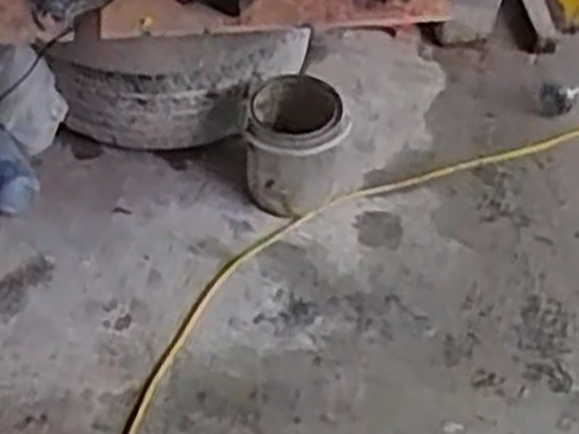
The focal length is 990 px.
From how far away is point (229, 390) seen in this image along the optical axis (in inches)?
63.67

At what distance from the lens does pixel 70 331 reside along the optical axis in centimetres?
167.5

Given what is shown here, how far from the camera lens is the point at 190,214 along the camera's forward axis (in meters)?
1.857

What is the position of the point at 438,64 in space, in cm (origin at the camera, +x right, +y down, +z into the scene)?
(31.8, -32.6, 213.3)

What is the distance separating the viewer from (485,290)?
5.802ft

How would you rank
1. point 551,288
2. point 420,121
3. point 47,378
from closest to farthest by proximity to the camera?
point 47,378 → point 551,288 → point 420,121

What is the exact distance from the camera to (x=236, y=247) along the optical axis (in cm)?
181.1

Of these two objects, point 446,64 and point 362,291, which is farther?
point 446,64

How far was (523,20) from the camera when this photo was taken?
2201 mm

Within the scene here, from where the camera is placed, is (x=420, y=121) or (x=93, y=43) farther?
(x=420, y=121)

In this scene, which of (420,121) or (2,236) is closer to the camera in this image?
(2,236)

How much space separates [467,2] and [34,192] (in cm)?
102.2

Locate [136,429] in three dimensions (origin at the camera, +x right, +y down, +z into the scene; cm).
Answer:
(-24.2, 33.5, 155.7)

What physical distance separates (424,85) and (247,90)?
0.430 m

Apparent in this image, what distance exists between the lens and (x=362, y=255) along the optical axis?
5.911ft

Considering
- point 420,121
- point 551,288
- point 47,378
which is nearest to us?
point 47,378

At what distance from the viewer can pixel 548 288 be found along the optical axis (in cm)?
177.6

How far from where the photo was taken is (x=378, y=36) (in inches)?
85.46

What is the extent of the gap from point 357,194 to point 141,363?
0.542 m

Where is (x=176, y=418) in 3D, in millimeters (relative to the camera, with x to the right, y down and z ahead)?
(-180, 319, 1568)

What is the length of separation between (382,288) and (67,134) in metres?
0.696

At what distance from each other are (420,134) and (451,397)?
602 mm

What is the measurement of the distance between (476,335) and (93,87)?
81.5cm
